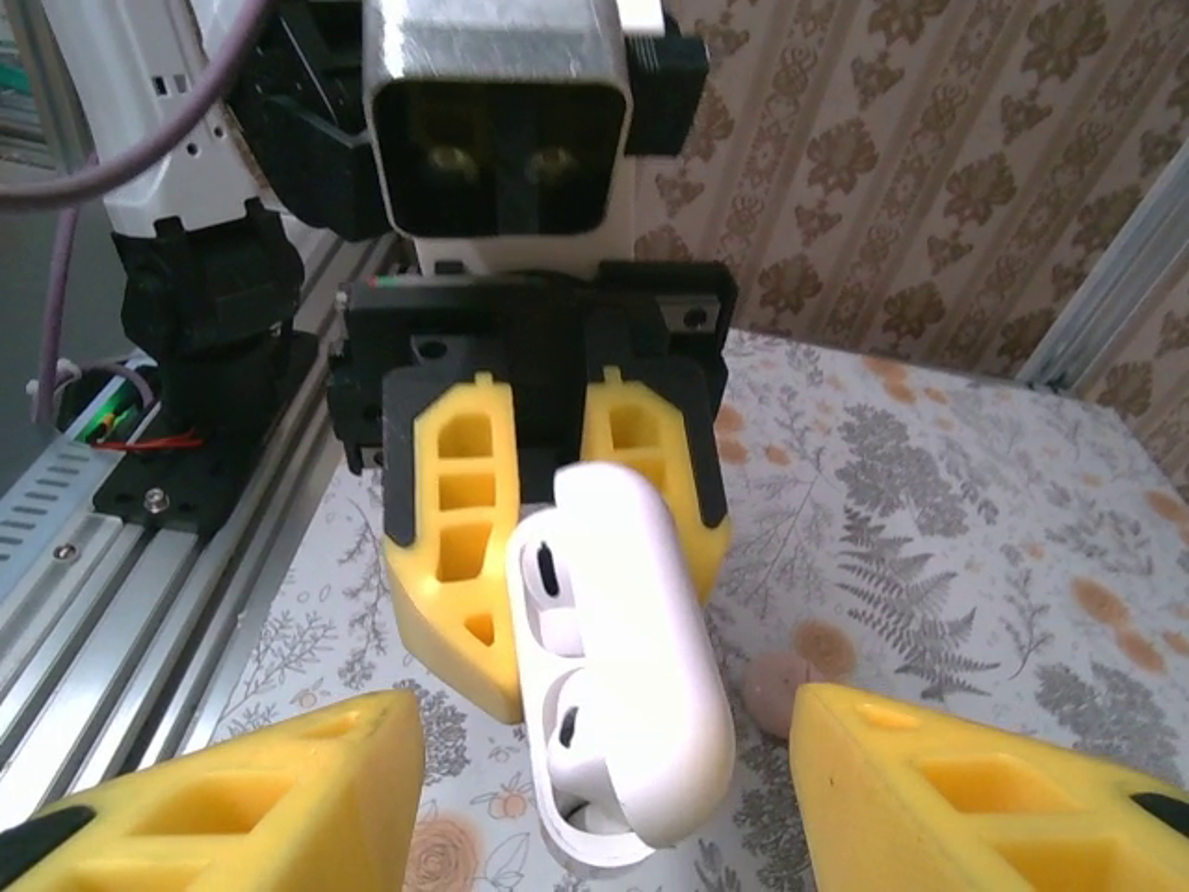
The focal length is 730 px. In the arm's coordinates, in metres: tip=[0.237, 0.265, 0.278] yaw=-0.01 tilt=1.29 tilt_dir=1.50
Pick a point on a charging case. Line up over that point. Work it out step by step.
Charging case: pixel (597, 558)
Going straight down, the gripper lands at: (594, 753)
Gap right in the image ≈ -0.001 m
Gap up in the image ≈ 0.029 m
Image right, in the arm's axes = (cos(yaw), sin(yaw)) = (cos(-0.01), sin(-0.01)) = (1.000, -0.010)
Image up, in the arm's axes = (-sin(yaw), cos(yaw)) = (0.010, 1.000)
Move = gap right × image right + gap up × image up = -0.001 × (1.000, -0.010) + 0.029 × (0.010, 1.000) = (-0.001, 0.029) m
Goal = tip + move = (0.237, 0.265) + (-0.001, 0.029) = (0.236, 0.294) m
Length of the move = √((-0.001)² + 0.029²) = 0.029 m
Lined up to begin with (within 0.02 m)? 0.029 ≥ 0.02, so no
